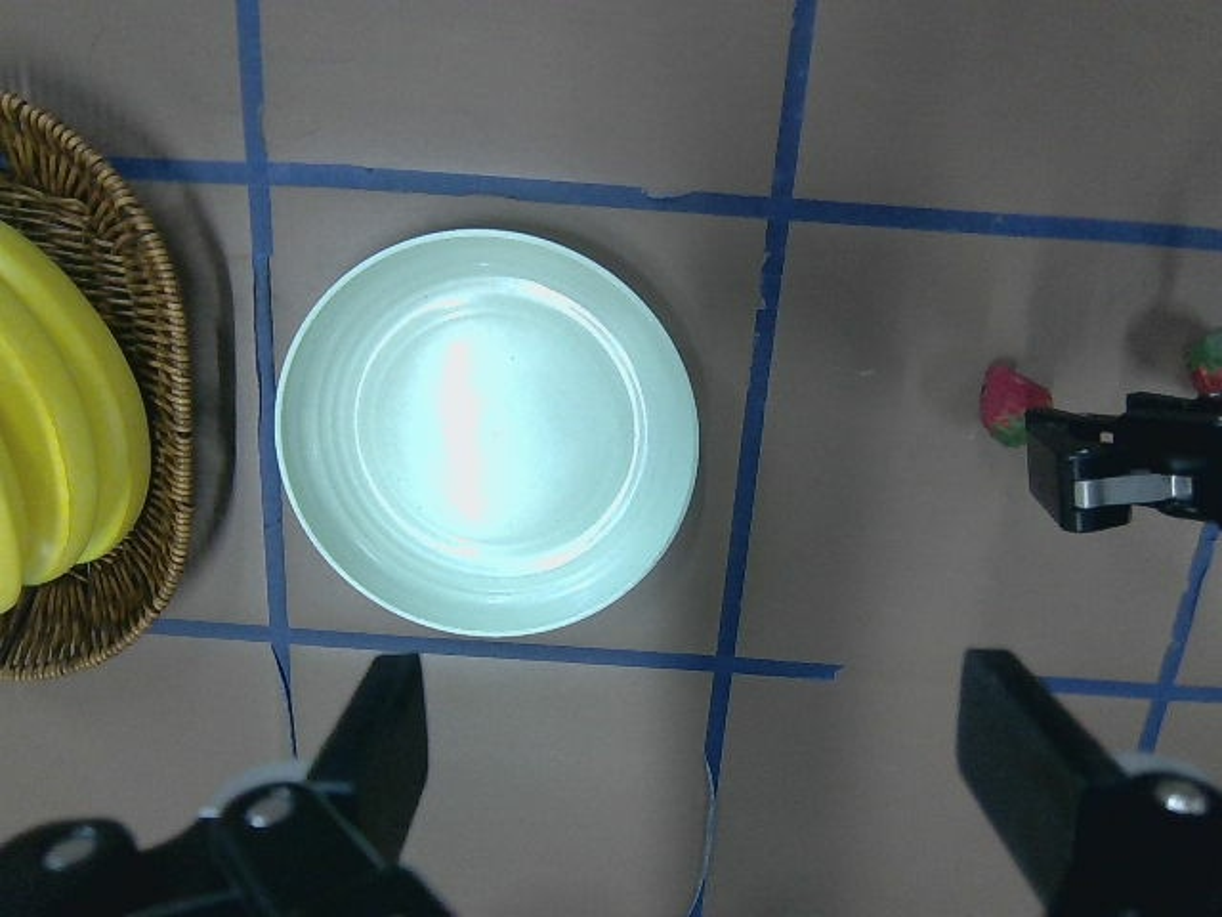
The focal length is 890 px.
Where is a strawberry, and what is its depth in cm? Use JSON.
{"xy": [1007, 392], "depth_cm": 41.1}
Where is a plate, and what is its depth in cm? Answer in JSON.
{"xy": [485, 405], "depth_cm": 42.8}
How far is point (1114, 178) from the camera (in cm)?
40.1
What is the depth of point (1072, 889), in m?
0.080
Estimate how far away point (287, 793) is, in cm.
10.2
